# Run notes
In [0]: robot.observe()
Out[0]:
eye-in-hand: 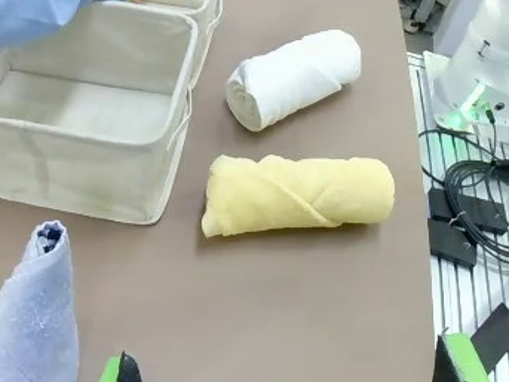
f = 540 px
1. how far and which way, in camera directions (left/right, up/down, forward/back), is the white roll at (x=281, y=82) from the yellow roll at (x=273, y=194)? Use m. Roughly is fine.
right: 0.02 metres, up: 0.15 metres, forward: 0.11 metres
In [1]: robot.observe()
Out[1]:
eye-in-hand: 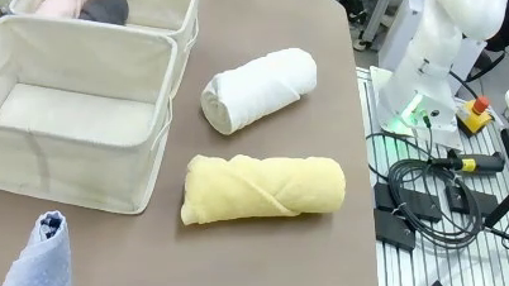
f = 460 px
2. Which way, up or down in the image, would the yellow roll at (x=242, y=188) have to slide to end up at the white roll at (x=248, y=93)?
up
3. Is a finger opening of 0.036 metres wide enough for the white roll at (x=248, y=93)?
no
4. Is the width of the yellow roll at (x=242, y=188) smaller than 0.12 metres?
yes
